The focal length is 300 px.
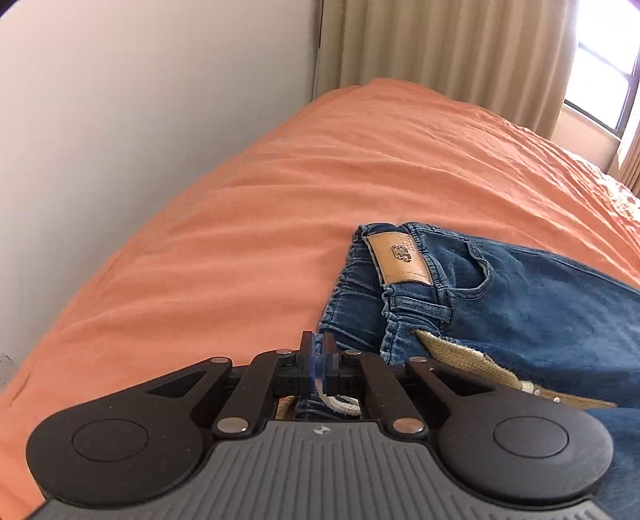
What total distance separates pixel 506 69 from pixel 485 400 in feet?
5.904

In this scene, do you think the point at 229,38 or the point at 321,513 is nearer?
the point at 321,513

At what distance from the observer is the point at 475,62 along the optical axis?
117.1 centimetres

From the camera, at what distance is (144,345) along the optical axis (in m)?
0.187

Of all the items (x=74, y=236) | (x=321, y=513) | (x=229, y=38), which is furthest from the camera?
(x=229, y=38)

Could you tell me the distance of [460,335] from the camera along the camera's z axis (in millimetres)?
229

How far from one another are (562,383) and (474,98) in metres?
1.655

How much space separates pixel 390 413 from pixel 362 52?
6.235 feet

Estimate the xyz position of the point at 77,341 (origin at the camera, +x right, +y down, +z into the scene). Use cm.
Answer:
(-20.4, 6.1, 17.4)

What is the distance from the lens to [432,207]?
0.371 meters

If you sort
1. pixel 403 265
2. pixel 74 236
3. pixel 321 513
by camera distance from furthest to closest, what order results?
pixel 74 236, pixel 403 265, pixel 321 513

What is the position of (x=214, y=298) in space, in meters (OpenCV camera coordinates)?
(-0.090, 0.025, 0.227)

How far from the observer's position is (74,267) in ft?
1.910

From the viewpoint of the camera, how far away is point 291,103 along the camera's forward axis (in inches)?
58.93

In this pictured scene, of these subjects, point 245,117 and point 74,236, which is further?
point 245,117

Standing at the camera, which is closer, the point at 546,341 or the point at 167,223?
the point at 546,341

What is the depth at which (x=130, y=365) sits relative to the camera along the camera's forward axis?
17.4 centimetres

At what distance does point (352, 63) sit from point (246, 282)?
69.15 inches

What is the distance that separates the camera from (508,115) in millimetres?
1320

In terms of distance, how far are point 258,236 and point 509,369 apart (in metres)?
0.265

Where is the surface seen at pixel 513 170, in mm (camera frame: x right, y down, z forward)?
(400, -206, 518)

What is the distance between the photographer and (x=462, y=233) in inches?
13.43

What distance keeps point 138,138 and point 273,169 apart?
60.5 cm
